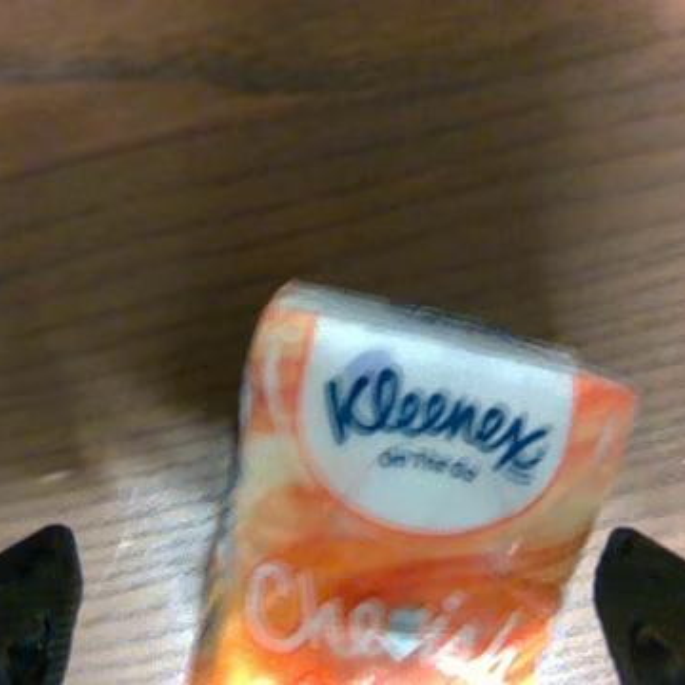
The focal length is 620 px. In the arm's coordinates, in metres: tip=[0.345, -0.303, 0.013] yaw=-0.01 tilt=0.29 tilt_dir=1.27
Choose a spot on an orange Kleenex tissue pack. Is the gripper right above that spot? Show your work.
Orange Kleenex tissue pack: pixel (432, 430)
Where the gripper would land: (327, 562)
Error right in the image ≈ 0.012 m
Error up in the image ≈ 0.025 m
Image right, in the arm's axes = (cos(yaw), sin(yaw)) = (cos(-0.01), sin(-0.01)) = (1.000, -0.010)
Image up, in the arm's axes = (-sin(yaw), cos(yaw)) = (0.010, 1.000)
Move = error right × image right + error up × image up = 0.012 × (1.000, -0.010) + 0.025 × (0.010, 1.000) = (0.012, 0.025) m
Target = tip + move = (0.345, -0.303) + (0.012, 0.025) = (0.357, -0.278) m
Length of the move = √(0.012² + 0.025²) = 0.028 m
Lined up (within 0.02 m)? 0.028 ≥ 0.02, so no
